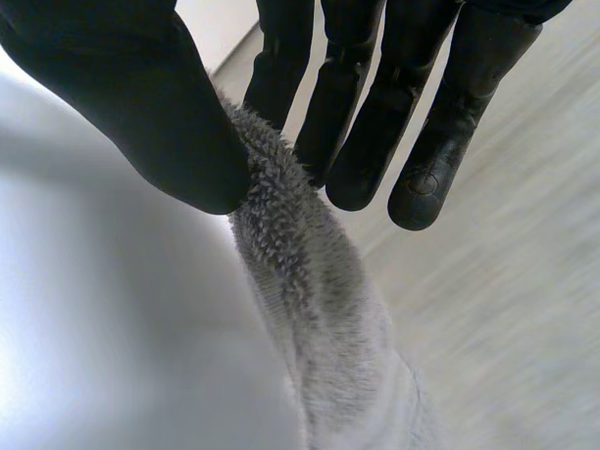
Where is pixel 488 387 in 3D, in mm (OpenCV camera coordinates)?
(267, 231, 550)

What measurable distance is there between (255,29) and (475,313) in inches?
29.66

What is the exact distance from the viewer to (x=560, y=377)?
1.690 feet

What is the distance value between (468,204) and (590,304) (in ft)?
0.676

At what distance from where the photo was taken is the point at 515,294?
556 mm

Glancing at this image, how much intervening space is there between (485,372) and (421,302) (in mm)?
129

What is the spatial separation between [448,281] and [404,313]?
0.278ft

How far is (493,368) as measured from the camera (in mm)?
551

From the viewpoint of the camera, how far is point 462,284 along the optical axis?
0.590 m

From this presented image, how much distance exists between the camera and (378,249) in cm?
66.0

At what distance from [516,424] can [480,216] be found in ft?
0.959

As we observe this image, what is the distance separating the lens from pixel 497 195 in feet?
1.934

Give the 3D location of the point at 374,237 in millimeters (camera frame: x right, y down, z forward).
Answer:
(127, 22, 667)

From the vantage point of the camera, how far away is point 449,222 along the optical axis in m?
0.615

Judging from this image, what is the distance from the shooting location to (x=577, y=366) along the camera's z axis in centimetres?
50.9

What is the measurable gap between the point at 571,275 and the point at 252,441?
0.466 meters

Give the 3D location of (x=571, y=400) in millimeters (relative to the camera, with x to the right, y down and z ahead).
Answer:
(352, 228, 506)

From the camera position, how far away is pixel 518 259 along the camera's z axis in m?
0.561
